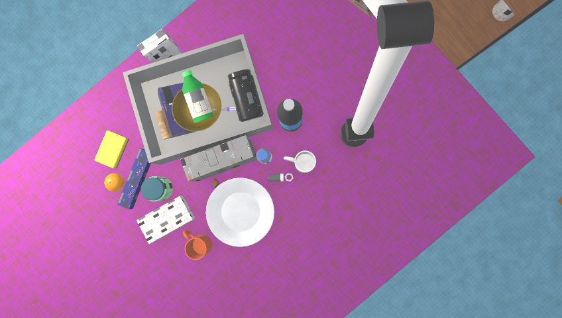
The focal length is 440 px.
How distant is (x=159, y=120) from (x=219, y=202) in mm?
330

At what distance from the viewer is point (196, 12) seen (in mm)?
1525

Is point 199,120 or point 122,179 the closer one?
point 199,120

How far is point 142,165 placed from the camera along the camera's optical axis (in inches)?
57.67

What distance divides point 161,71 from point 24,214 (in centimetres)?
67.9

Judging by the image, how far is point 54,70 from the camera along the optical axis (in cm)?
231.0

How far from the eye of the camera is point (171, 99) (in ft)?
4.684

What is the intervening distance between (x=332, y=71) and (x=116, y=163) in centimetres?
78.6

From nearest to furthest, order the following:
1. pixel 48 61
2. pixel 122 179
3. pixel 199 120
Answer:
pixel 199 120, pixel 122 179, pixel 48 61

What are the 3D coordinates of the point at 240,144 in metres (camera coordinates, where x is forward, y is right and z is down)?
(1.344, -0.123, -0.045)

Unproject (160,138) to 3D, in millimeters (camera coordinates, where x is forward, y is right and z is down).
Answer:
(1502, -407, -68)

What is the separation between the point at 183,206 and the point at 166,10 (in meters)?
1.287

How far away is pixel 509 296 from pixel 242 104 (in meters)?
1.686

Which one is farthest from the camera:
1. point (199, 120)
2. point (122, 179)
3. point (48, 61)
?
point (48, 61)

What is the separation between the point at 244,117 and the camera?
1344mm

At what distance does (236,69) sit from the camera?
1.505 meters

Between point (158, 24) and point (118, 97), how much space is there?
0.924 metres

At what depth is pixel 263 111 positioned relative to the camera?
1.375 meters

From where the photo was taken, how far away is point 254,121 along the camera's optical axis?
1492 millimetres

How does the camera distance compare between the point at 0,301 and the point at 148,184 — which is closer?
the point at 148,184

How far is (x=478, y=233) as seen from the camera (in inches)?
85.55

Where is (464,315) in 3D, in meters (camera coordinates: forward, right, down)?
(2.154, 0.892, 0.761)
